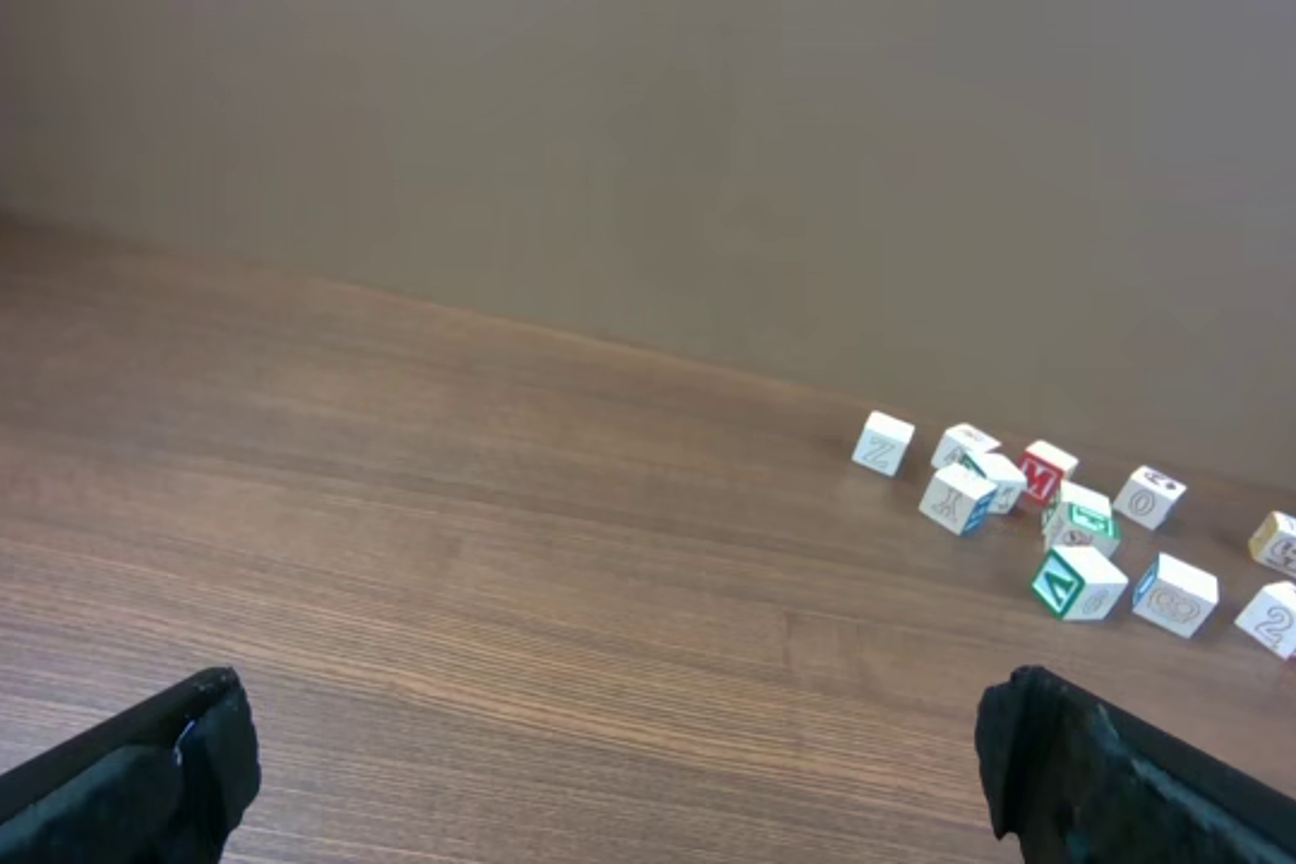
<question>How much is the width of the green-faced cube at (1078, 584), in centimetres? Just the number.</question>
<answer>4.2</answer>
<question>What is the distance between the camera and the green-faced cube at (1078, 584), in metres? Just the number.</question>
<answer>0.417</answer>
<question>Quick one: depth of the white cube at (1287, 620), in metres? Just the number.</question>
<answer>0.433</answer>
